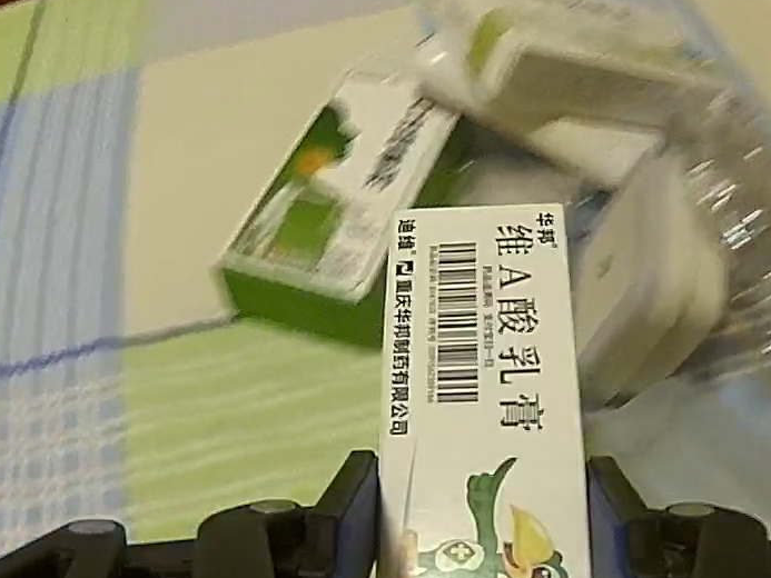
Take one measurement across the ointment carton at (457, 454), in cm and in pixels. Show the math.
True size ~ 3.6 cm
Endpoints: (379, 459), (583, 448)
Size in pixels = sqrt((583 - 379)**2 + (459 - 448)**2) = 204 px
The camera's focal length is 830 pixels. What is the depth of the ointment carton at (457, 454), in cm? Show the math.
Depth = focal length * true size / size in pixels = 830 * 3.6 / 204 = 14.6 cm
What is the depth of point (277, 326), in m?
0.280
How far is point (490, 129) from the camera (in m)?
0.326
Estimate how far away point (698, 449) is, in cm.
25.0
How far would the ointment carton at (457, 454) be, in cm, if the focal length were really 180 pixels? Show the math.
Depth = focal length * true size / size in pixels = 180 * 3.6 / 204 = 3.2 cm
